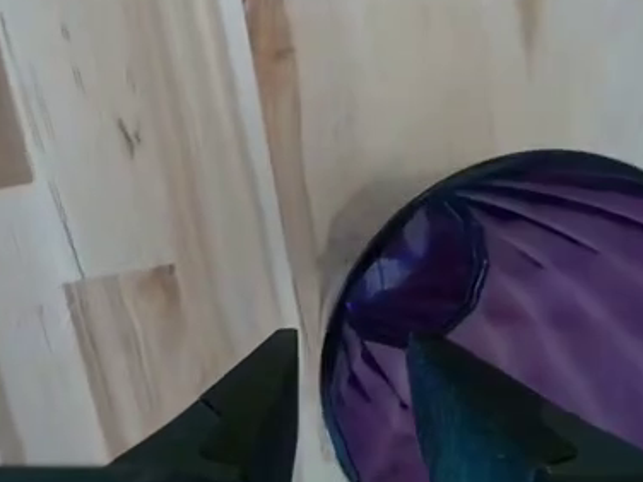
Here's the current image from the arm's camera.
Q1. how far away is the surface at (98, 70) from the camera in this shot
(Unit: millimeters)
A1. Looks like 203 mm.

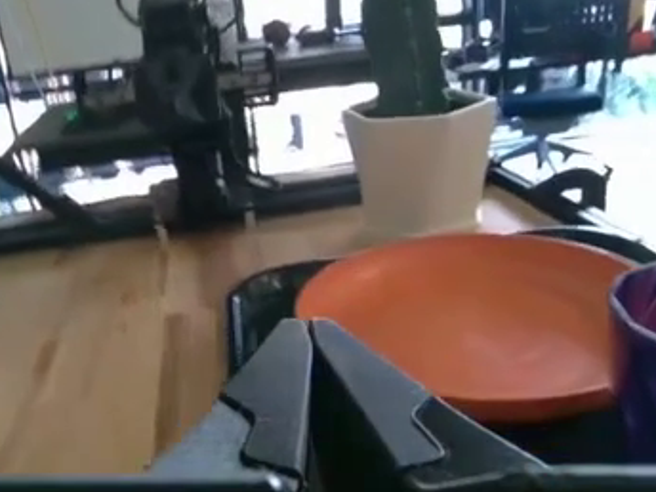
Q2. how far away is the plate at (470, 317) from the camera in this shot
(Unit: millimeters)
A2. Looks like 482 mm.

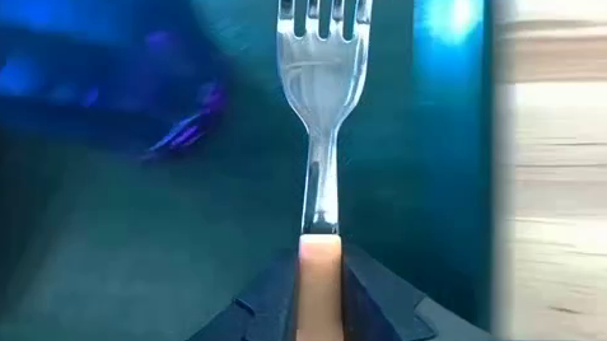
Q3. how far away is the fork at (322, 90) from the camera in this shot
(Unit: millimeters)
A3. Looks like 117 mm.

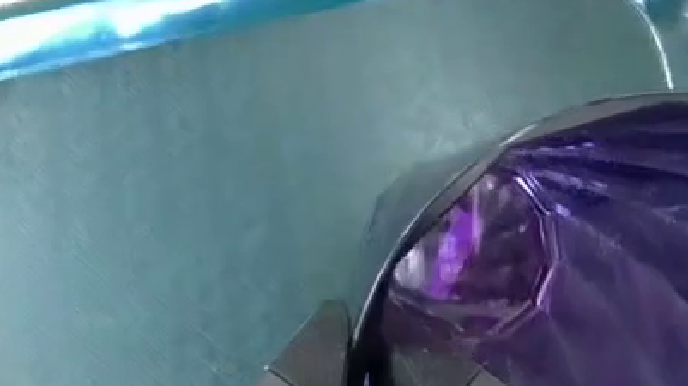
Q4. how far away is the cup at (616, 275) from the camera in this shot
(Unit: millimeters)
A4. Looks like 131 mm.

